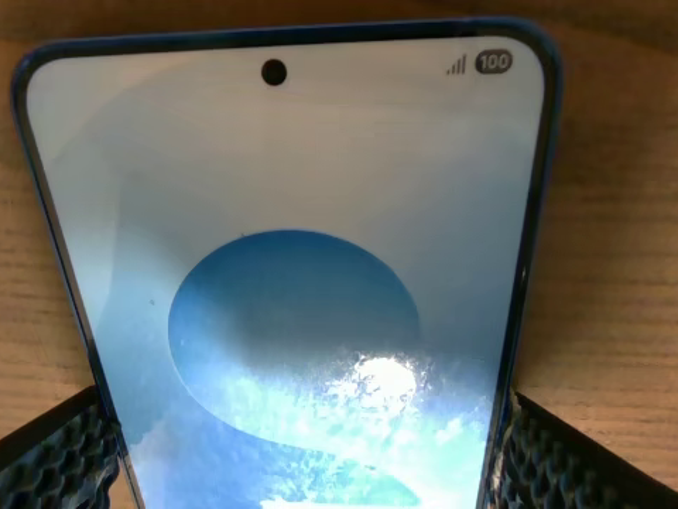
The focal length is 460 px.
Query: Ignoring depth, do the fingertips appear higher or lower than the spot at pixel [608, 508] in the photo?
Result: higher
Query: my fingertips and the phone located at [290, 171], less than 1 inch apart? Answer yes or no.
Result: no
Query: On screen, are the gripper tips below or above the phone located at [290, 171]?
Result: below
